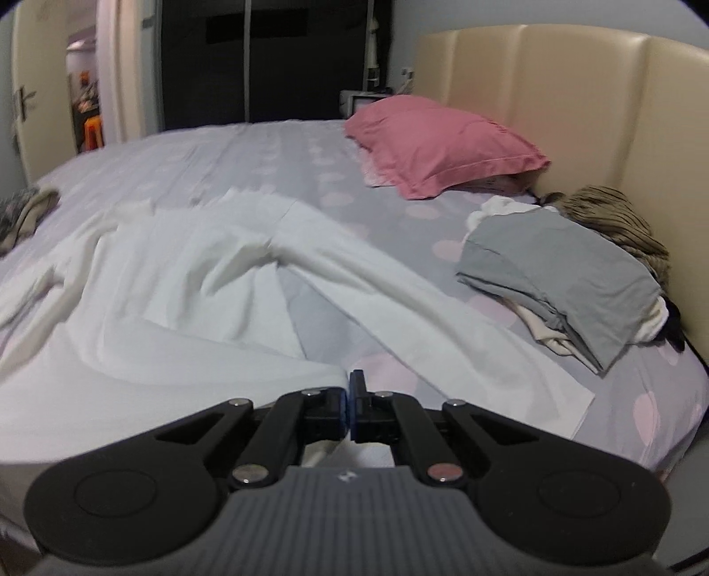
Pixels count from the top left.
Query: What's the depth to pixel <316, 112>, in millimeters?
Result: About 2220 millimeters.
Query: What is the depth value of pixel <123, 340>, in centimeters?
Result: About 32.8 centimeters.
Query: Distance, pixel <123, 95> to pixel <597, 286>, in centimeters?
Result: About 411.1 centimeters.
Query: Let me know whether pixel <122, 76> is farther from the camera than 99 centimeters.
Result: Yes.
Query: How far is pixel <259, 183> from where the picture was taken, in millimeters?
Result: About 739 millimeters.
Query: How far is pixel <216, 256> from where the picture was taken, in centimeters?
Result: About 46.1 centimeters.
